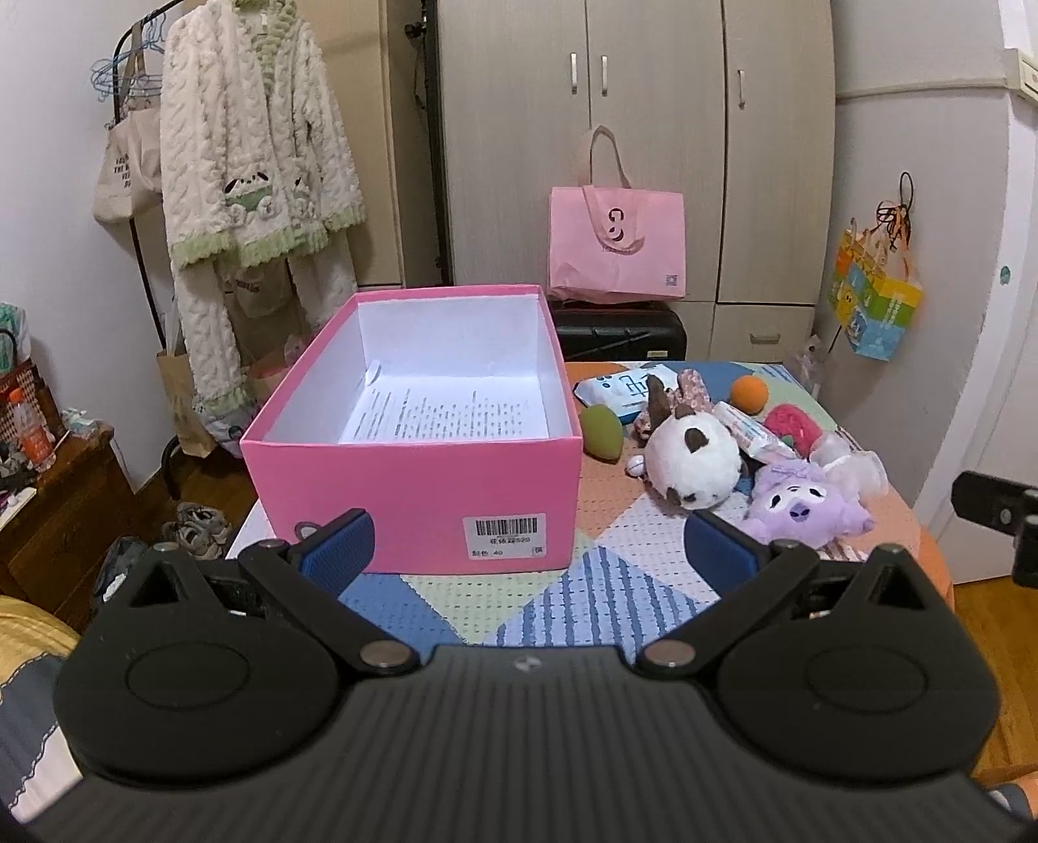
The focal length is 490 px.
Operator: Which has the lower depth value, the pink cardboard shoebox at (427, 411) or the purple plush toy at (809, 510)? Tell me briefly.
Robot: The purple plush toy, I think.
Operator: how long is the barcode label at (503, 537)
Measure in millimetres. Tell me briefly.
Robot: 49 millimeters, roughly.
